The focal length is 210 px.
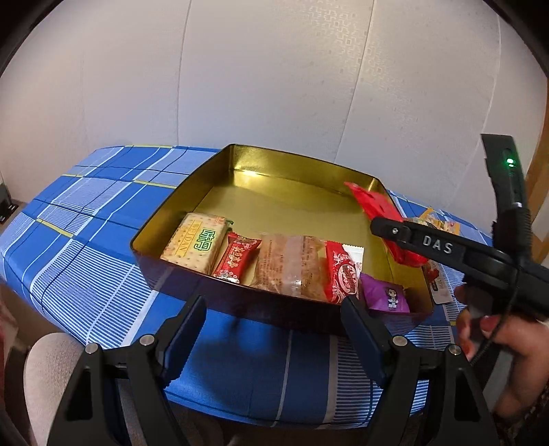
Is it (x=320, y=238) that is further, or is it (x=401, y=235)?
(x=320, y=238)

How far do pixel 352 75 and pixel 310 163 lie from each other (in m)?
0.23

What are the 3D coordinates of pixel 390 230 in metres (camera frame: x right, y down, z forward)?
(0.099, -0.007, 0.158)

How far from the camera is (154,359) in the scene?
0.06m

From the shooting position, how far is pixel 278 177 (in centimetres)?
37.0

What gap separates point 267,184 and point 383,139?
0.976ft

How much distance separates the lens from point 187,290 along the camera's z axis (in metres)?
0.16

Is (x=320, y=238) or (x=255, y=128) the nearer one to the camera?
(x=320, y=238)

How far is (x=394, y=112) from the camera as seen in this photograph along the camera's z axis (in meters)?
0.35

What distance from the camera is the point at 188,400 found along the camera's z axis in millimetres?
110

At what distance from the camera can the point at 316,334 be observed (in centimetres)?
16.8

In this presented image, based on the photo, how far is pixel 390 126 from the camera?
0.37m

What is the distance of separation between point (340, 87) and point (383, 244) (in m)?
0.33

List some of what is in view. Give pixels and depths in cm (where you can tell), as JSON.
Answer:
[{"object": "blue checked tablecloth", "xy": [86, 240]}, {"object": "cracker pack", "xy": [194, 242], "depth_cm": 20.0}, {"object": "purple packet", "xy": [386, 295], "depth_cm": 16.6}, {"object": "small red sweet", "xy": [237, 257], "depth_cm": 19.8}, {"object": "clear-wrapped brown cake", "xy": [292, 264]}]

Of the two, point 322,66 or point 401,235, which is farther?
point 322,66

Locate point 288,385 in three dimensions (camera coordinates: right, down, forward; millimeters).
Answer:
(12, 111, 131)

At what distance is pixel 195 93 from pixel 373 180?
1.379 feet

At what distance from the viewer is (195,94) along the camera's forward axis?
371mm
